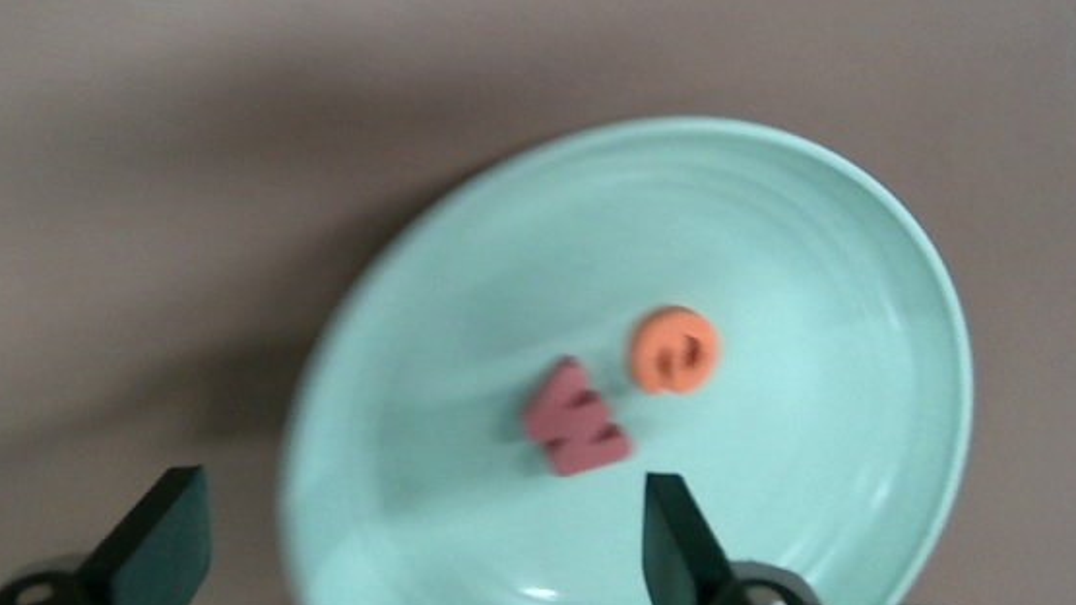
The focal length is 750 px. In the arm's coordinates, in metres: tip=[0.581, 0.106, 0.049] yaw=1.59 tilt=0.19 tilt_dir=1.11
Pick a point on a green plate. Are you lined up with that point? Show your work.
Green plate: at (807, 505)
Spot straight below the gripper: (413, 401)
Error right in the image ≈ 0.124 m
Error up in the image ≈ -0.048 m
Image right, in the arm's axes = (cos(yaw), sin(yaw)) = (cos(1.59), sin(1.59)) = (-0.019, 1.000)
Image up, in the arm's axes = (-sin(yaw), cos(yaw)) = (-1.000, -0.019)
Move = error right × image right + error up × image up = 0.124 × (-0.019, 1.000) + (-0.048) × (-1.000, -0.019) = (0.046, 0.125) m
Goal = tip + move = (0.581, 0.106) + (0.046, 0.125) = (0.627, 0.231) m
Length of the move = √(0.046² + 0.125²) = 0.133 m
Lined up (within 0.02 m)? 0.133 ≥ 0.02, so no
